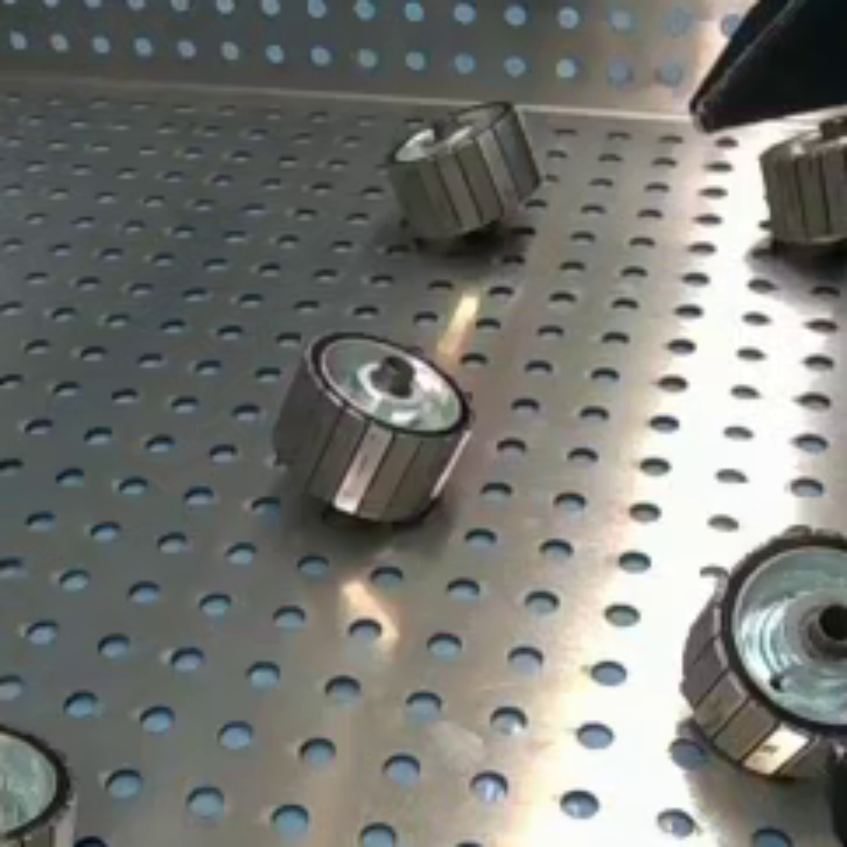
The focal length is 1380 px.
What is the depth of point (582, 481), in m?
0.306
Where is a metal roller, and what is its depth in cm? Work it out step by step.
Pixel: (369, 432)
Edge pixels: (288, 392), (454, 465)
Span in pixels = sqrt((454 - 288)**2 + (465 - 392)**2) = 181 px
Physical span ~ 3.7 cm
Distance = focal length * physical span / span in pixels = 1380 * 3.7 / 181 = 28.2 cm
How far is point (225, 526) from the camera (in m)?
0.300
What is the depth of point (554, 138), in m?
0.424
